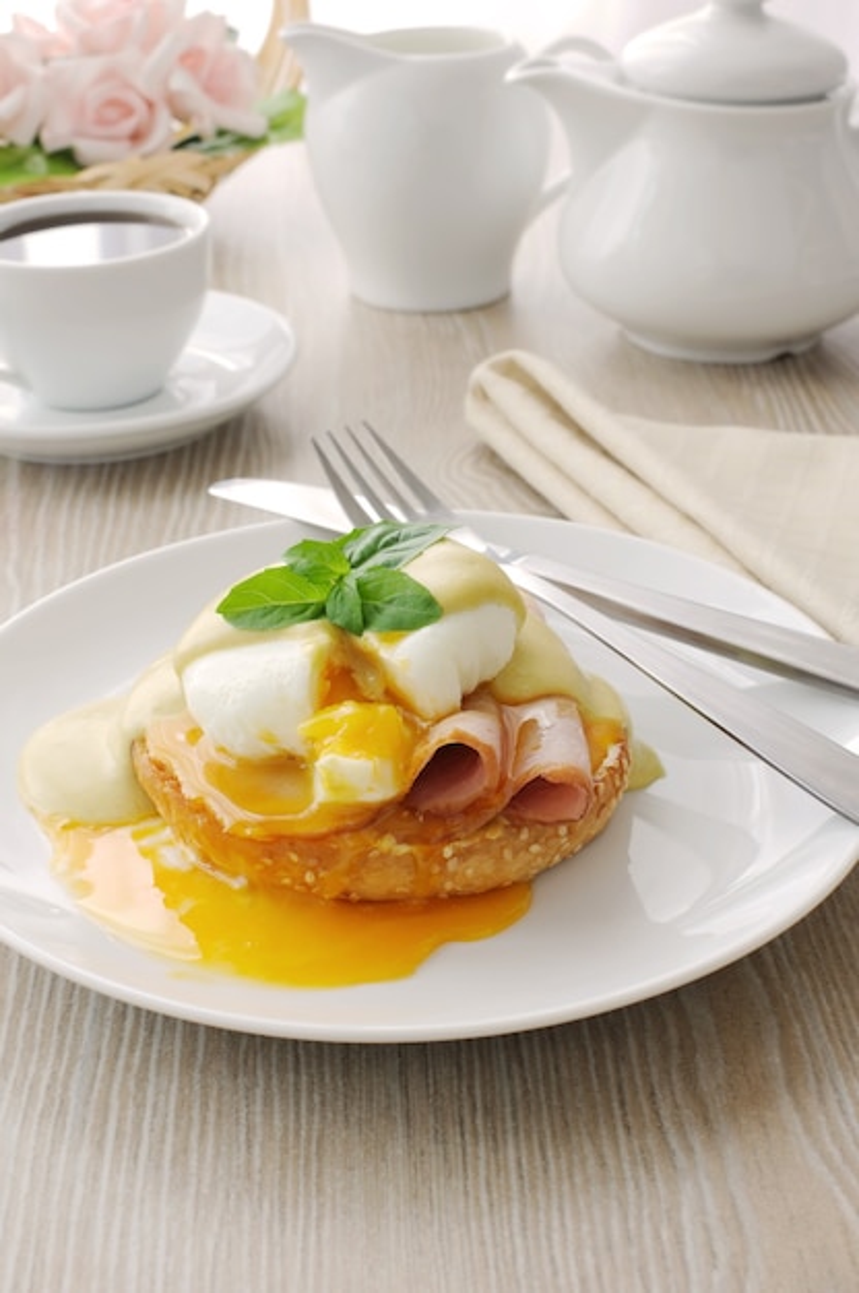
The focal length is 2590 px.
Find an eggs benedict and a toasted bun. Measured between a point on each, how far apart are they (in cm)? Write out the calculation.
Eggs benedict: pixel (356, 730), depth ~ 60.3 cm
Toasted bun: pixel (387, 841), depth ~ 60.8 cm
Offset across the image ~ 2.7 cm
Depth offset = 60.8 - 60.3 = 0.5 cm
Distance = sqrt(offset across the image**2 + depth offset**2) = sqrt(2.7**2 + 0.5**2) = 2.7 cm
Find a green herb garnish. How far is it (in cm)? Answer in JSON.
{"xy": [341, 583], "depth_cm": 63.1}
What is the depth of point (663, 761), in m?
0.68
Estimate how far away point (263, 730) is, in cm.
61.1
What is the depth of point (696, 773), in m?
0.67
